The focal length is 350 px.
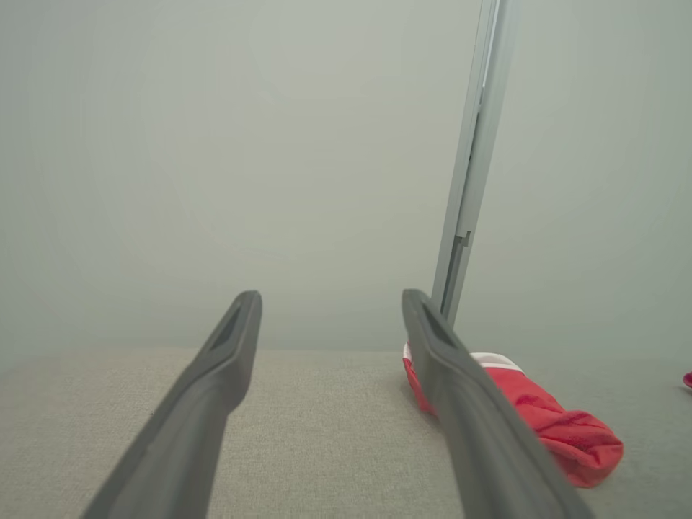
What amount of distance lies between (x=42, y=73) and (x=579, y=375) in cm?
90.9

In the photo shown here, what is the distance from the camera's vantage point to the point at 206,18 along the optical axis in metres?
0.545

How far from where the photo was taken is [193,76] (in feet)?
1.856

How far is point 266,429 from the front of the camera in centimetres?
32.1

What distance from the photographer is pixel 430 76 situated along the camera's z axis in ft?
2.105

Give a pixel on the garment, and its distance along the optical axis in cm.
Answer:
[561,424], 31.9 cm

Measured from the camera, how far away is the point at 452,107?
666 mm

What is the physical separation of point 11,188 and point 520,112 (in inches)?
36.50

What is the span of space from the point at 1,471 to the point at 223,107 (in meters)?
0.543

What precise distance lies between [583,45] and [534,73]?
10.9 cm

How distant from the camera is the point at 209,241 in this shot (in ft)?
2.139

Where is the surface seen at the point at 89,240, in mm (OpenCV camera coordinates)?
(-457, -33, 610)

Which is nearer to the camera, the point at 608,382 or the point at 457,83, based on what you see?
the point at 608,382

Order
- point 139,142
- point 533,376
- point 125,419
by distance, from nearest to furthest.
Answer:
point 125,419 < point 533,376 < point 139,142

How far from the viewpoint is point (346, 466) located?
289 mm

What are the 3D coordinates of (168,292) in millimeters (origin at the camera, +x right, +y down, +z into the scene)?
(-339, 64, 666)

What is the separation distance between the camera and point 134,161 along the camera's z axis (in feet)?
1.923

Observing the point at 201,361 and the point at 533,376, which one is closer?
the point at 201,361
